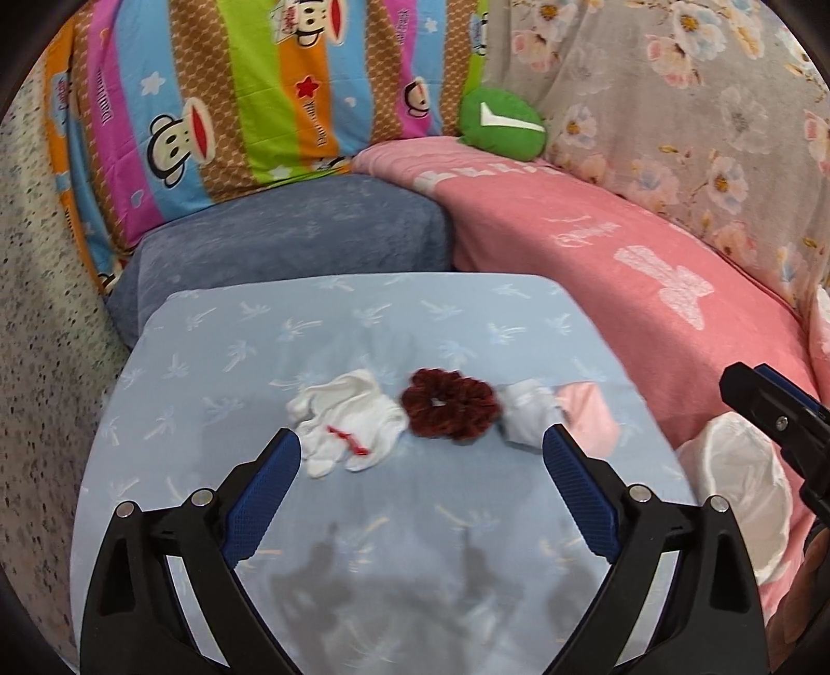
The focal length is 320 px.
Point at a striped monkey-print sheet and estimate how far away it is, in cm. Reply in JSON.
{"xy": [249, 98], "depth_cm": 52.1}
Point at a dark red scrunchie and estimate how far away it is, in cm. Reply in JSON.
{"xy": [448, 402], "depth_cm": 27.5}
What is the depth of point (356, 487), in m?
0.237
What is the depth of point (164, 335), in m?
0.341
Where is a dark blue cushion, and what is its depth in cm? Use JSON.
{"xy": [291, 243], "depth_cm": 54.8}
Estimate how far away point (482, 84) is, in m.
0.956
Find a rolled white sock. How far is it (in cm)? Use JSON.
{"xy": [528, 415], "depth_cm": 26.0}
